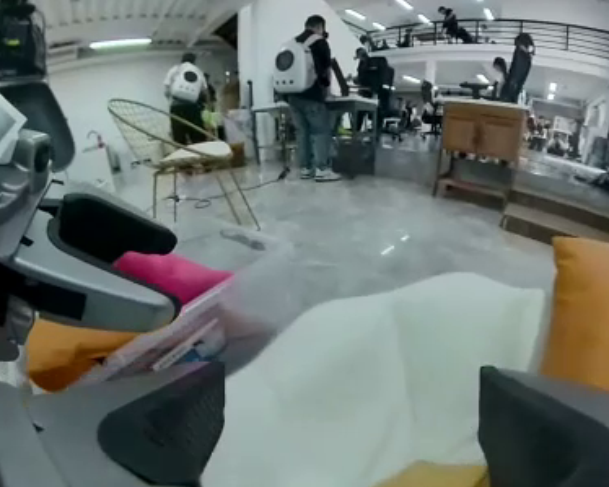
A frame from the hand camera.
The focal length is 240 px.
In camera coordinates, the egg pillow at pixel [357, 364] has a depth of 0.339 meters.
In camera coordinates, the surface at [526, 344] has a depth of 0.299 meters.
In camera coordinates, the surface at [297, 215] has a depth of 1.614 meters.
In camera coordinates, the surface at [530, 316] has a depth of 0.325 meters.
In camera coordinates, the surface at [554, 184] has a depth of 1.313 meters.
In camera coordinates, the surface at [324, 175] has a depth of 2.578 meters.
